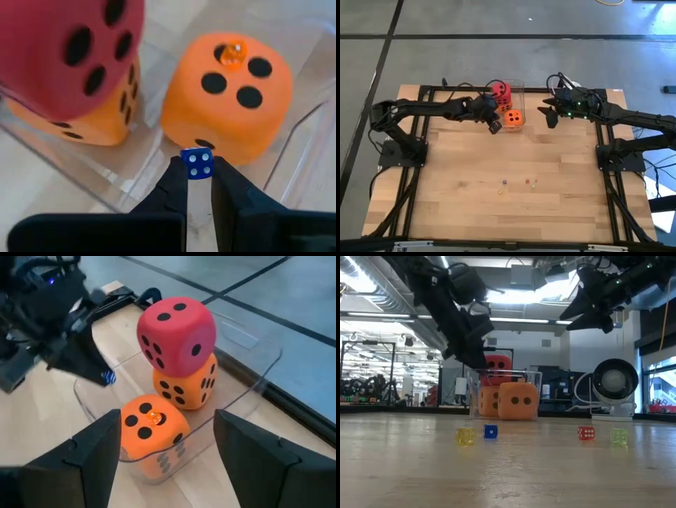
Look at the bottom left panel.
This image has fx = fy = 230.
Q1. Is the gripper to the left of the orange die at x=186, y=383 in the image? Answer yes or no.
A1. yes

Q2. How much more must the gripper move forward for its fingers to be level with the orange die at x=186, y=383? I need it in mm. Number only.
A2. 201

